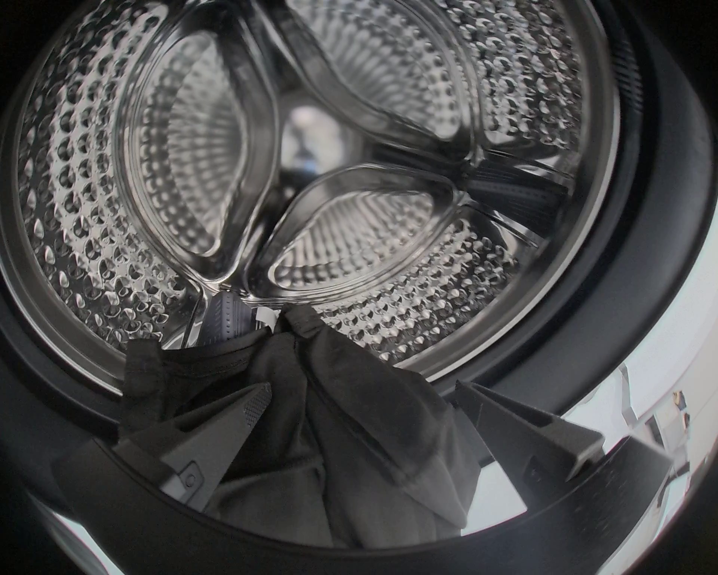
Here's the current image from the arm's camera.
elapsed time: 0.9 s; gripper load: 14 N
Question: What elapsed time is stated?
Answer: 0.9 s

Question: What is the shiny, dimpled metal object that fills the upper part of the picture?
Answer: A washing machine drum

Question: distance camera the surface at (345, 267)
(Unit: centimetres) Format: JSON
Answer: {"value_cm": 32.8}

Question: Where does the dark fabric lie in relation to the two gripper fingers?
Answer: The dark fabric lies between the two gripper fingers.

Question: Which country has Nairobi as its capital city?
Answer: Kenya

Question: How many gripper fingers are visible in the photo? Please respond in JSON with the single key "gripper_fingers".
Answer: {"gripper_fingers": 2}

